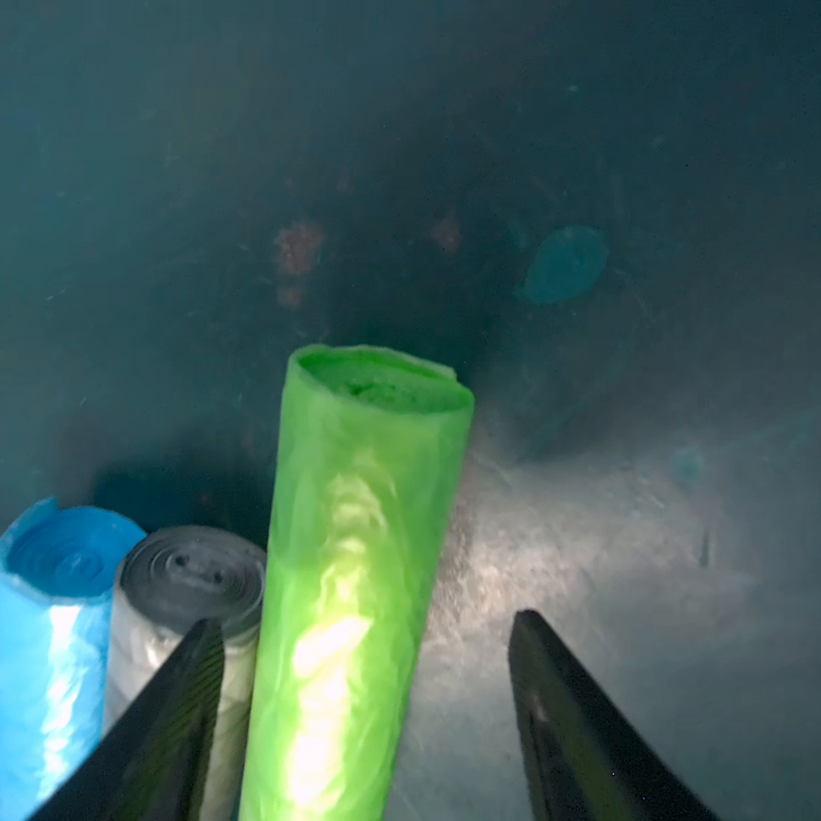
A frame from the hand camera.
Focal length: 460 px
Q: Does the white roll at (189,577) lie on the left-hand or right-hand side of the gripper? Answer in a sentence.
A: The lateral correction needed for the white roll at (189,577) is to the left.
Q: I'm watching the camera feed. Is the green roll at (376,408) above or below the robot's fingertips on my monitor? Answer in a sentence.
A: In the image, the green roll at (376,408) is above the robot's fingertips.
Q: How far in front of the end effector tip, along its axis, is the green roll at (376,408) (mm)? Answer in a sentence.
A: Along where the gripper points, the separation between its tips and the green roll at (376,408) is 16 mm.
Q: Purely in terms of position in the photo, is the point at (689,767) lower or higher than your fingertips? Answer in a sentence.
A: In the photo, the point at (689,767) appears lower than the fingertips.
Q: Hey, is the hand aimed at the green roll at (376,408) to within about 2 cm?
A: no
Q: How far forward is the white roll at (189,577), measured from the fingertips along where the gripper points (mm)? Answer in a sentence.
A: The axial distance from the jaws to the white roll at (189,577) is 35 mm.
